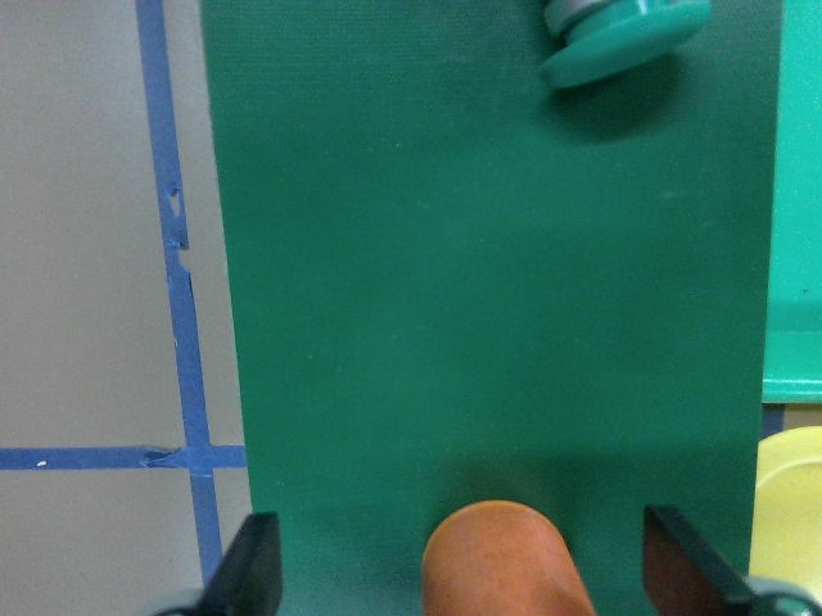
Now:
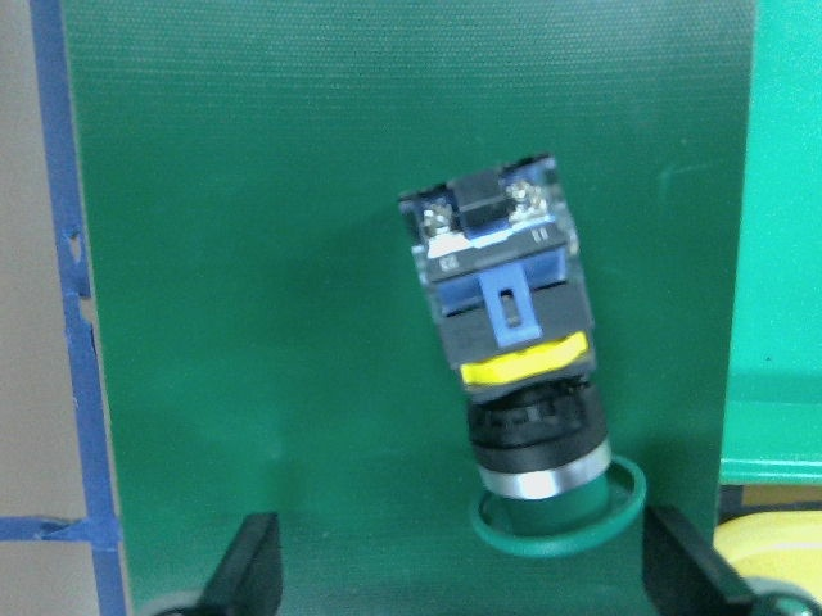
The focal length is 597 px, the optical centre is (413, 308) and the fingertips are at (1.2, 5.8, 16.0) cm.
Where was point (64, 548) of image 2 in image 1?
[166, 475]
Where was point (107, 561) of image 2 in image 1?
[203, 487]
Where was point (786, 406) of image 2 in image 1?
[817, 334]
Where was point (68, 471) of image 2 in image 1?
[170, 405]
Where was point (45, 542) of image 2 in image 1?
[150, 469]
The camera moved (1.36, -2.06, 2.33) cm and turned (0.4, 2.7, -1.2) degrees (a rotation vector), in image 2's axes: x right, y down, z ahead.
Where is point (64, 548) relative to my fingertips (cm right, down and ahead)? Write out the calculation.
In image 1: (166, 475)
Lens distortion: small
With the camera's turn undone = (166, 475) rotated by (-0.4, -2.7, 1.2) degrees = (128, 477)
Parallax in y = 477 − 548 = -71 px
Pixels from centre = 477 − 308 = 169 px
Depth = (focal length × move down − pixels from centre × move ahead) / parallax = (597 × (-2.06) − 169 × 2.33) / (-71) = (-1229.82 − 393.77) / (-71) = -1623.59 / (-71) = 22.9 cm
Right of the camera = (x − centre x) × depth / focal length = (64 − 413) × 22.9 / 597 = -13.4 cm
Down from the camera = (y − centre y) × depth / focal length = (548 − 308) × 22.9 / 597 = 9.2 cm
Offset = (right, down, depth) − fingertips = (-13.4, 9.2, 22.9) − (1.2, 5.8, 16.0) = (-14.6, 3.4, 6.9) cm
Is that point where the fingertips would close? no
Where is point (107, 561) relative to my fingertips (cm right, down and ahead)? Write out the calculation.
In image 1: (203, 487)
Lens distortion: small
With the camera's turn undone = (203, 487) rotated by (-0.4, -2.7, 1.2) degrees = (166, 490)
Parallax in y = 490 − 561 = -71 px
Pixels from centre = 490 − 308 = 182 px
Depth = (focal length × move down − pixels from centre × move ahead) / parallax = (597 × (-2.06) − 182 × 2.33) / (-71) = (-1229.82 − 424.06) / (-71) = -1653.88 / (-71) = 23.3 cm
Right of the camera = (x − centre x) × depth / focal length = (107 − 413) × 23.3 / 597 = -11.9 cm
Down from the camera = (y − centre y) × depth / focal length = (561 − 308) × 23.3 / 597 = 9.9 cm
Offset = (right, down, depth) − fingertips = (-11.9, 9.9, 23.3) − (1.2, 5.8, 16.0) = (-13.1, 4.1, 7.3) cm
Is that point where the fingertips would close? no
